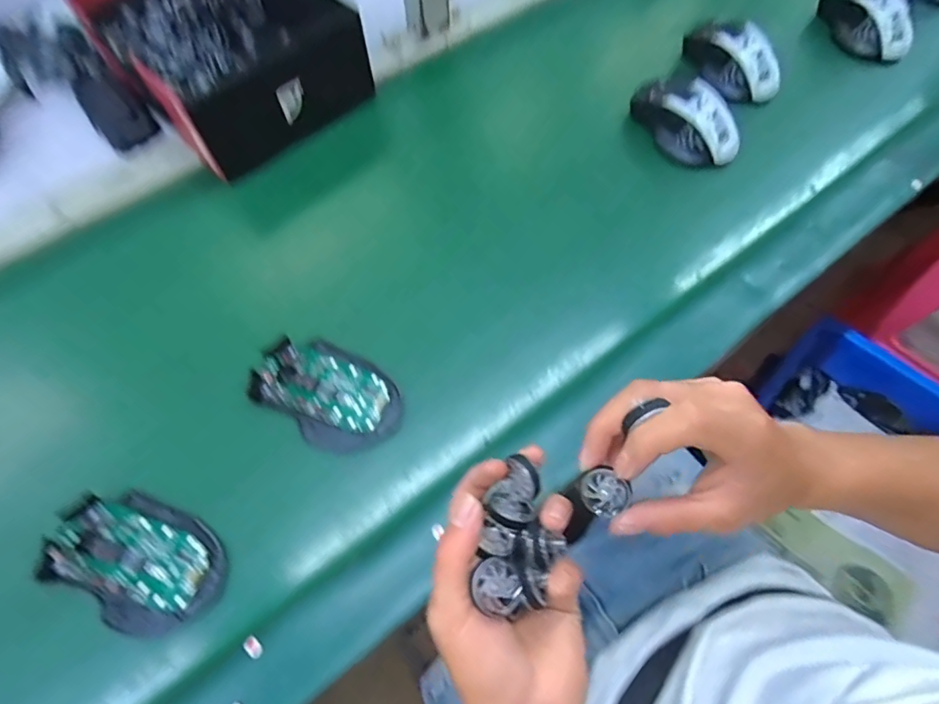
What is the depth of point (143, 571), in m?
0.326
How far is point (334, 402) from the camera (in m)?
0.373
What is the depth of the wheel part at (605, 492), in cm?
27.1
